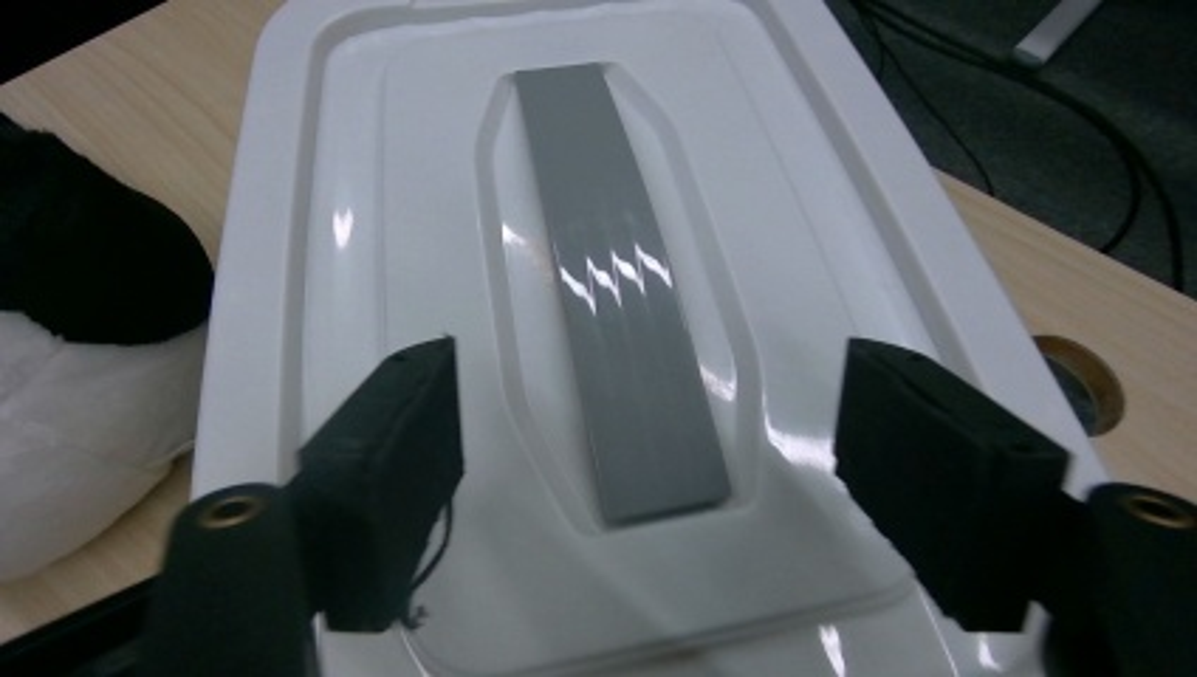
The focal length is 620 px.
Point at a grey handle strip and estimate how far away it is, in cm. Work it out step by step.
Location: (580, 181)
Edges: (561, 302), (671, 274)
Apparent span = sqrt((671 - 561)^2 + (302 - 274)^2) = 114 px
True span ≈ 3.8 cm
Depth = focal length * true span / apparent span = 620 * 3.8 / 114 = 20.7 cm
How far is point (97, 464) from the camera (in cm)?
19.8
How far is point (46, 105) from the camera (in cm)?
34.6
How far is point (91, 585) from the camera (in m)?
0.23
